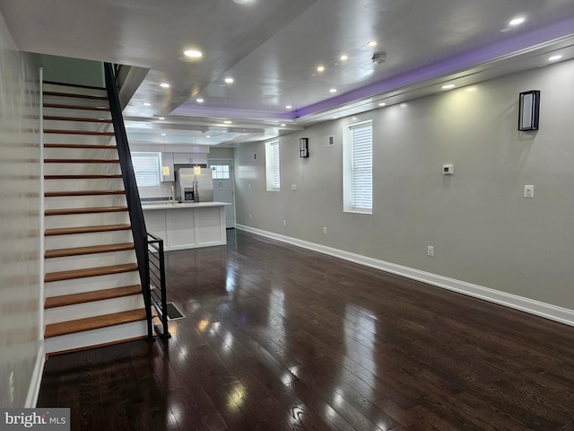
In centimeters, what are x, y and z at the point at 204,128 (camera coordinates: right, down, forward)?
(-153, -161, 668)

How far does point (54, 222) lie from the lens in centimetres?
368

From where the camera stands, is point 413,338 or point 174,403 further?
point 413,338

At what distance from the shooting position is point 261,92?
5164 mm

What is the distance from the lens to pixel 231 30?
2498mm

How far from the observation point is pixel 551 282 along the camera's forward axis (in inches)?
142

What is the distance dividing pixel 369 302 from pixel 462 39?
2.86 m

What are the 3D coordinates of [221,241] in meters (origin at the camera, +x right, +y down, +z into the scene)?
(-1.45, 0.58, 7.90)

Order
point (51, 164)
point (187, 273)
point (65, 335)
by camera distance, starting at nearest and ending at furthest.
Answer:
point (65, 335), point (51, 164), point (187, 273)

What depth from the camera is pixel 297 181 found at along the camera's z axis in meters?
7.75

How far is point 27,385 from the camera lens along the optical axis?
2199 millimetres

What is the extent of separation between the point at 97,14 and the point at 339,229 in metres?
5.03

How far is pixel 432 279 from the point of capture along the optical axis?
4.82 meters

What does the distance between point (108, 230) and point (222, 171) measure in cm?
724

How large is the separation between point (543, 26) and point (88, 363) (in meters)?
4.70

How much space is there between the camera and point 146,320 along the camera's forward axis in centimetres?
328

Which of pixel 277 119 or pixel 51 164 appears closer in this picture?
pixel 51 164

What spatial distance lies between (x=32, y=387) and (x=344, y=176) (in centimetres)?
512

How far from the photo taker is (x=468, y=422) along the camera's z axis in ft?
6.89

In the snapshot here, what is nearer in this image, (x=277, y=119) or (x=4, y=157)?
(x=4, y=157)

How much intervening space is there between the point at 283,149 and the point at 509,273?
17.5 feet

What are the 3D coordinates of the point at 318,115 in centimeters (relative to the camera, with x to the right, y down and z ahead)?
(53, -168, 602)

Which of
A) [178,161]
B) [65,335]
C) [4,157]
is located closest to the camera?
[4,157]
